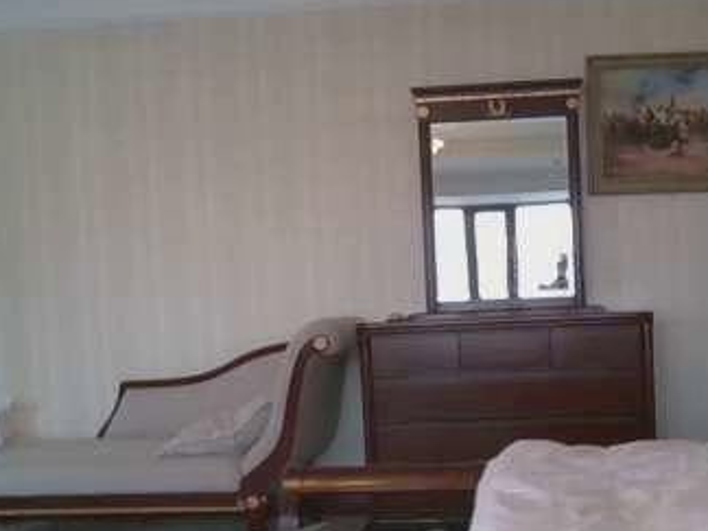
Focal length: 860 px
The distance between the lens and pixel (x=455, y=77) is 3936 mm.
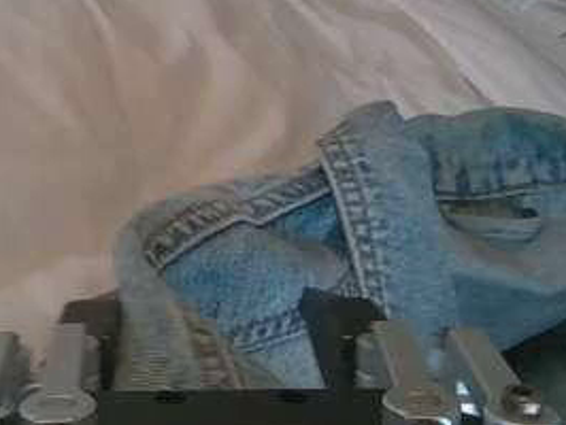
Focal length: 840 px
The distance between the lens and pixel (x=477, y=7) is 1230 mm.
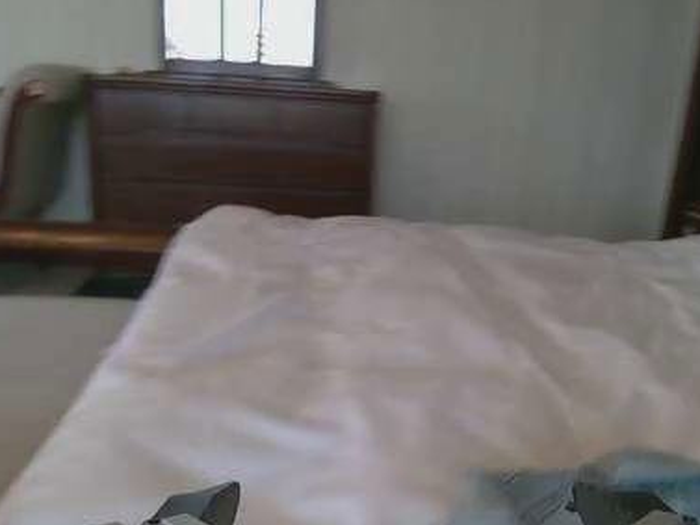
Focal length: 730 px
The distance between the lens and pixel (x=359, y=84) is 3517 mm.
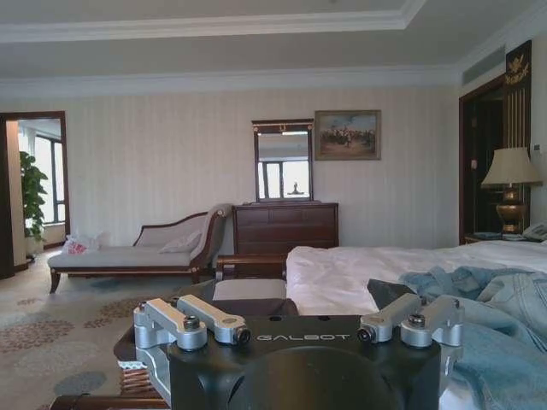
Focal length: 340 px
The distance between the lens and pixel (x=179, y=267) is 3496 mm.
